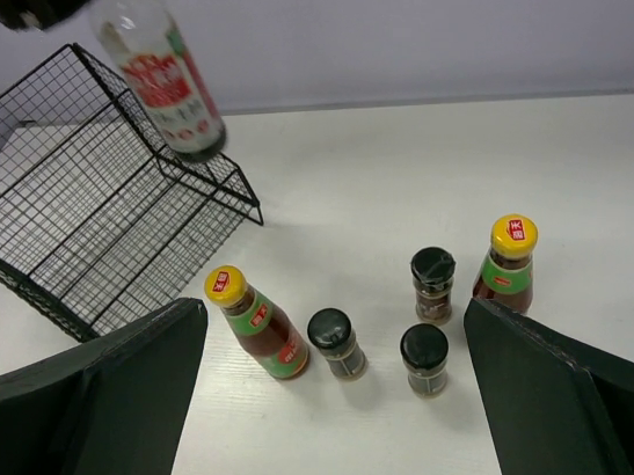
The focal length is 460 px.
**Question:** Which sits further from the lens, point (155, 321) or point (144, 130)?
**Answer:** My answer is point (144, 130).

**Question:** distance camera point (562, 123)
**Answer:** Roughly 61.4 centimeters.

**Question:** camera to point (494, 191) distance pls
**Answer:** Looks like 57.8 centimeters.

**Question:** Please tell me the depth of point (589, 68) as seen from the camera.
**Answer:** 63.2 centimeters.

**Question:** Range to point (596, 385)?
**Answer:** Roughly 7.4 centimeters from the viewpoint.

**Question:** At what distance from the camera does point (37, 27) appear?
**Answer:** Close to 29.3 centimeters.

